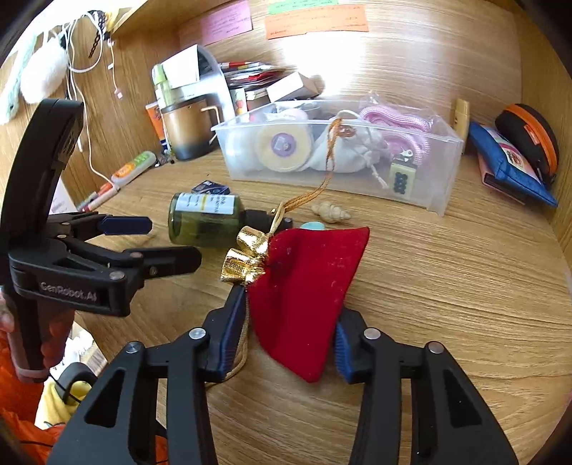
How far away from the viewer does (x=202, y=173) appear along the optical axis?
31.3 centimetres

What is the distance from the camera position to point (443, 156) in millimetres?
137

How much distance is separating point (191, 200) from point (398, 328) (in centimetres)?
15.8

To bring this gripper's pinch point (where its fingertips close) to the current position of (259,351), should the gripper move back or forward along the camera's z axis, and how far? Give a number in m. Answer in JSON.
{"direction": "back", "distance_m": 0.019}

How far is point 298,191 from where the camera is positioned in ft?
0.759

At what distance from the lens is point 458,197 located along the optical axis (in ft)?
0.625

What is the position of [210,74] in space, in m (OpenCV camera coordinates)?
(-0.131, -0.294, 0.302)

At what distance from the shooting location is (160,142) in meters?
0.450

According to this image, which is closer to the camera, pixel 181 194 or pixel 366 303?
pixel 366 303

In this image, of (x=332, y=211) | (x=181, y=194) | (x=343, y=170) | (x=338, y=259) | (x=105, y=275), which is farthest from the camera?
(x=343, y=170)

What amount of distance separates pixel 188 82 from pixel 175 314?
14.46 inches

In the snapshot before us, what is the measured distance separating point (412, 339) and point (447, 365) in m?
0.052

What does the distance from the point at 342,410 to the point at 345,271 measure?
70mm

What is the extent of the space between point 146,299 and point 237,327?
0.335ft

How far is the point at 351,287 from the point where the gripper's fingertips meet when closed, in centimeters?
4.4

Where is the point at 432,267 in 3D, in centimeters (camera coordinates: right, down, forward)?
(10.9, 2.1, 13.4)

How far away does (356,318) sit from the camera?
90 mm

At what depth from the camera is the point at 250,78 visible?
307 millimetres

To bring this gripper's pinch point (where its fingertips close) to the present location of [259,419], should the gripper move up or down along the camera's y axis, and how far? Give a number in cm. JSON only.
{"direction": "down", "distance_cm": 5.2}

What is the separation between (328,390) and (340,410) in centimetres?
1.3

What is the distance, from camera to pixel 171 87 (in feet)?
1.099

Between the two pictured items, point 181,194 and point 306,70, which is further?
point 306,70

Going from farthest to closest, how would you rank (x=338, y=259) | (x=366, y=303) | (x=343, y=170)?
(x=343, y=170) > (x=366, y=303) > (x=338, y=259)

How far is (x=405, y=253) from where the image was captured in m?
0.148

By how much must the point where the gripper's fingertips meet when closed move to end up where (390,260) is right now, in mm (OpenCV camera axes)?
(77, -20, 16)

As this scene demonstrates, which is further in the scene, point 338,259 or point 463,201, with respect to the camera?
point 463,201

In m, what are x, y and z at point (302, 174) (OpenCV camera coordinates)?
(0.020, -0.066, 0.224)
